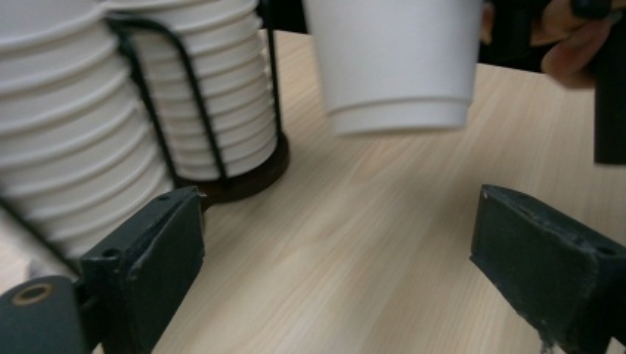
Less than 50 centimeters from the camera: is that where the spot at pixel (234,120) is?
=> Yes.
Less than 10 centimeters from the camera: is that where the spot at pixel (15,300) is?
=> Yes.
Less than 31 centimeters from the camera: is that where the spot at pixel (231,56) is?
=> Yes.
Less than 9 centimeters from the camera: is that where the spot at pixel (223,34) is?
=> No.
